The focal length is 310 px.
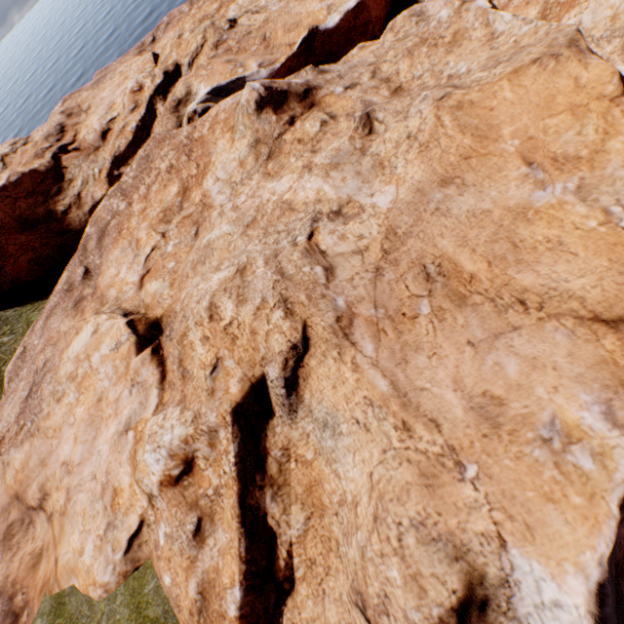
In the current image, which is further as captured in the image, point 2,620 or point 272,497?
point 2,620

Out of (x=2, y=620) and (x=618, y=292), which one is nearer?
(x=618, y=292)

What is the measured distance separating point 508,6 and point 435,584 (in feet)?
120

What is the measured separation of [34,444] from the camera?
17812 millimetres

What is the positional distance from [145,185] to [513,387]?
28.9m

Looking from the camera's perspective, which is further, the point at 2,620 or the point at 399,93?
the point at 399,93

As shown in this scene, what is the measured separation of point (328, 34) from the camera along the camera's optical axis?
96.8ft

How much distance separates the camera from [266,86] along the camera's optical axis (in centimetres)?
2233

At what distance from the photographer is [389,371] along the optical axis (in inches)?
446

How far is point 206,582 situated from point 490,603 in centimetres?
991

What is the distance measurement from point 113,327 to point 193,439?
10.5m

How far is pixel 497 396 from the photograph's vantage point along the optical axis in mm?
9852

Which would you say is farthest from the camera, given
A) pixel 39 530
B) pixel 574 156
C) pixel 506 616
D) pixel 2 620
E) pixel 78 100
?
pixel 78 100

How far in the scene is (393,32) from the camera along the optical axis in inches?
969

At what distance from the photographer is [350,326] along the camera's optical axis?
1274 cm

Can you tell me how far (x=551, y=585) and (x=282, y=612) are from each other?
9236 mm

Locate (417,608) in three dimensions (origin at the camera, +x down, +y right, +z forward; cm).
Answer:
(781, 278, 821)

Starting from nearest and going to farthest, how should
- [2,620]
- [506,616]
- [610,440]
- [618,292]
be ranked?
1. [506,616]
2. [610,440]
3. [618,292]
4. [2,620]

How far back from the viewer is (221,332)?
14391 mm

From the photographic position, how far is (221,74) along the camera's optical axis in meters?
28.9

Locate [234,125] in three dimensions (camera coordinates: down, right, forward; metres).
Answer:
(-14.73, -6.11, 24.61)

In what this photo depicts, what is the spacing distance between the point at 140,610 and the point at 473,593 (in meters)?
13.0

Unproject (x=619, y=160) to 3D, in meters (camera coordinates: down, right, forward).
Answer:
(-5.65, 11.45, 11.62)
